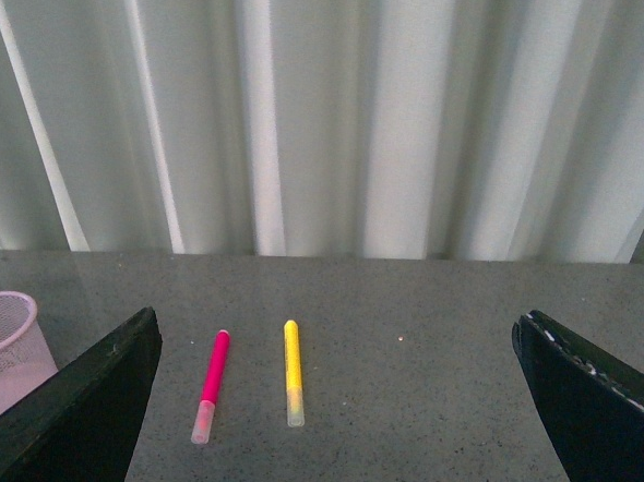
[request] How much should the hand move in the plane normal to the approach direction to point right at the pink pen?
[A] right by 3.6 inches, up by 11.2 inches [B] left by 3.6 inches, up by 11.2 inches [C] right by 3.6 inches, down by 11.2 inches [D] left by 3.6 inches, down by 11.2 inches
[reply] [D]
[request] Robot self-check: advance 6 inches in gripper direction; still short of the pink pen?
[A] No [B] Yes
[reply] [B]
